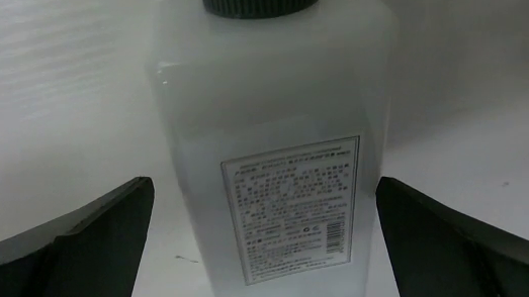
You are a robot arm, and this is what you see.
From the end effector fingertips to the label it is 0.5 in.
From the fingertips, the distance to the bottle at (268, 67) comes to 2.2 in.
